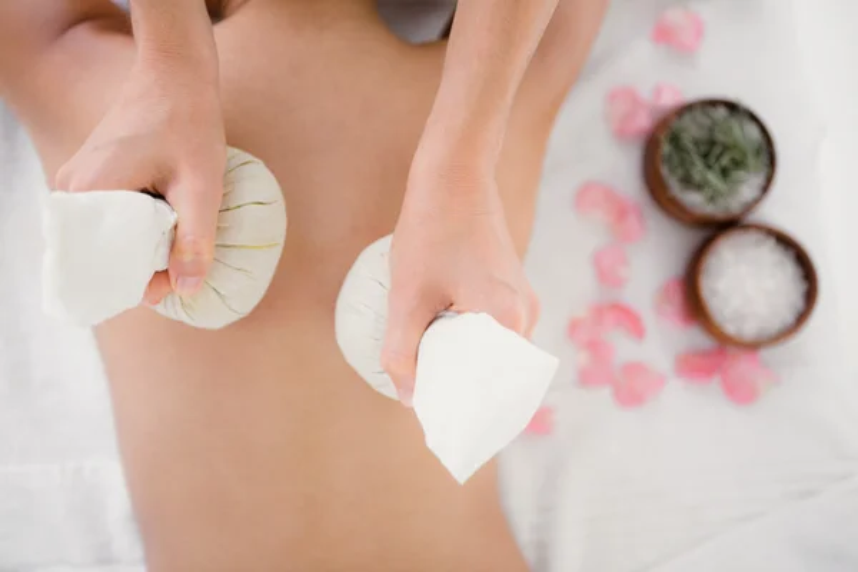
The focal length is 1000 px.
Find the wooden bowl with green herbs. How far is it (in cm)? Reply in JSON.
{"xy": [709, 162], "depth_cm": 73.6}
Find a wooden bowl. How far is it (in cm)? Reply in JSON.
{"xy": [662, 183], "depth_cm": 74.0}
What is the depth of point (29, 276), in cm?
74.6
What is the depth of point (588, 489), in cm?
74.1
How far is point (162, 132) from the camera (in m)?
0.546
